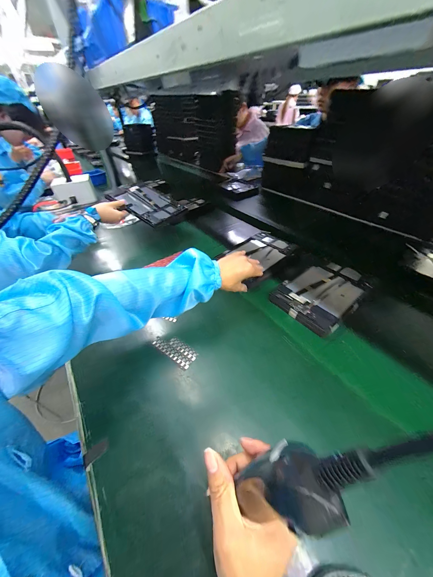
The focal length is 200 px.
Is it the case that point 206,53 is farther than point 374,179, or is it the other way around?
point 374,179

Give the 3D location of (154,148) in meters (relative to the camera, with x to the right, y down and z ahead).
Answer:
(-0.551, -1.245, 1.804)

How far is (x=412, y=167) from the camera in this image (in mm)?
673

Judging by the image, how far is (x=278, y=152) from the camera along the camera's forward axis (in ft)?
3.292

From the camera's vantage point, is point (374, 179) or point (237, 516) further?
point (374, 179)

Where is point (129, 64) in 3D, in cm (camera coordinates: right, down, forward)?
(-19.4, -50.4, 45.6)

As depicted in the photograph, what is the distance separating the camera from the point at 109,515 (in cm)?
25.7

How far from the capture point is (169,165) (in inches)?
68.50

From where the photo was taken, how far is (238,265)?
41.8 cm

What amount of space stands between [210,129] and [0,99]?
1.065 m

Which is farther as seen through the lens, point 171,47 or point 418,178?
point 418,178

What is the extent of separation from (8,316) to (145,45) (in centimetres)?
54.7

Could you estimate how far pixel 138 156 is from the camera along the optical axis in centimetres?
190.1

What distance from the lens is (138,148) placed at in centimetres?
183.6

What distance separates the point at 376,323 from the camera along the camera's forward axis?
1.772ft

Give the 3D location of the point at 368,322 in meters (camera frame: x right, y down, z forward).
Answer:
(0.413, 0.092, 0.551)

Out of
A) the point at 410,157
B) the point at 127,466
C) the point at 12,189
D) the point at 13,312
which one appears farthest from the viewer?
the point at 12,189

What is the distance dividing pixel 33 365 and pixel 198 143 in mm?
1731

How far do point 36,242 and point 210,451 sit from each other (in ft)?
1.984

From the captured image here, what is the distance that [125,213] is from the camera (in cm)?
64.5

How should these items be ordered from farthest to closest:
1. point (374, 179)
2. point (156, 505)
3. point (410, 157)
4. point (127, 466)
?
point (374, 179) > point (410, 157) > point (127, 466) > point (156, 505)

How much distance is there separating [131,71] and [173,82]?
243mm

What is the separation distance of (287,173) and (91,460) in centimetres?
119.3
